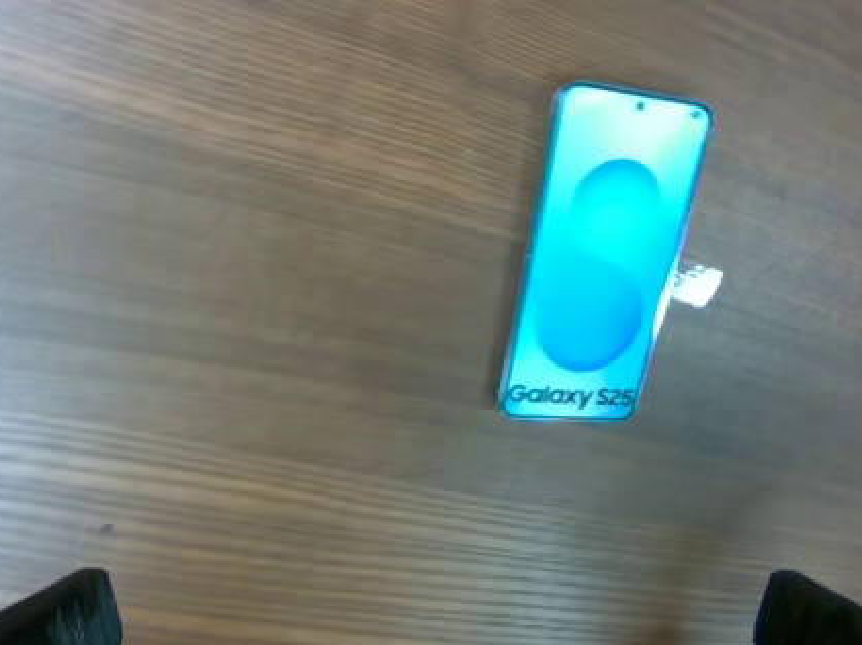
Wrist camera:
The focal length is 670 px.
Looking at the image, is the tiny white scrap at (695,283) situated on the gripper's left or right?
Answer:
Right, no doubt.
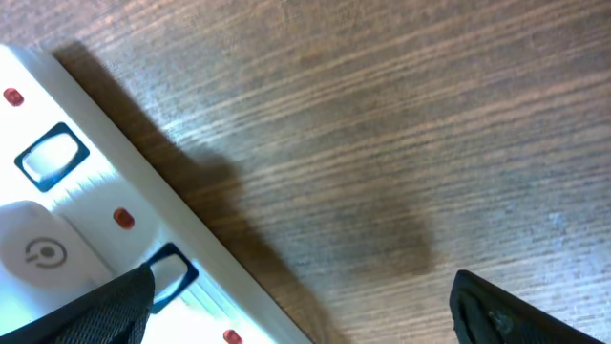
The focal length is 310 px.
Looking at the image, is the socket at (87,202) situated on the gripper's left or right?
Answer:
Left, no doubt.
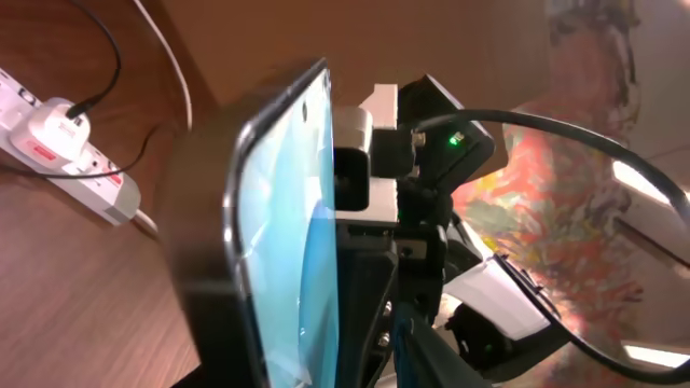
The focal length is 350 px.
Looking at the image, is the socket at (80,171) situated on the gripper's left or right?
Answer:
Left, no doubt.
